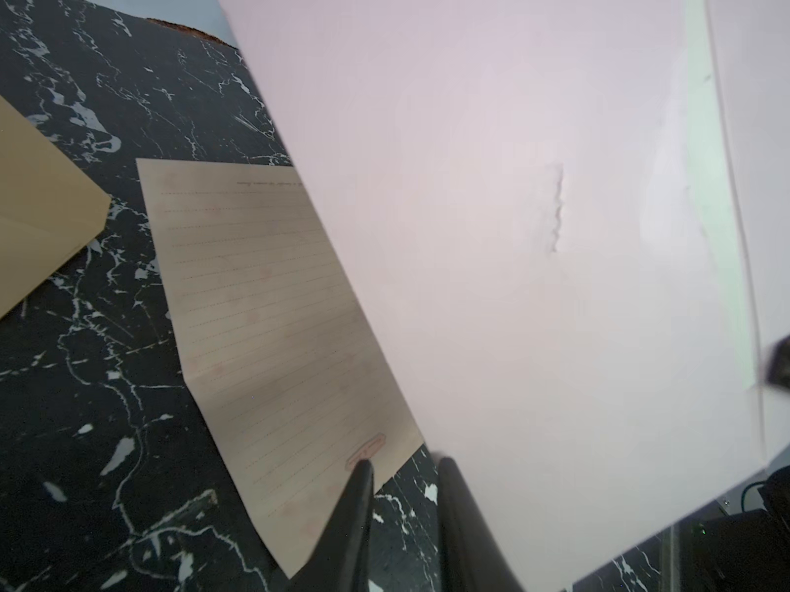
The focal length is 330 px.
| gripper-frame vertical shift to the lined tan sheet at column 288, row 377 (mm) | down: 50 |
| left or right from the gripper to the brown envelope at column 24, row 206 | left |
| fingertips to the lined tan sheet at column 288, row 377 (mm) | 131 |
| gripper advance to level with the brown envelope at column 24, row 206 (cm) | 11.1 |
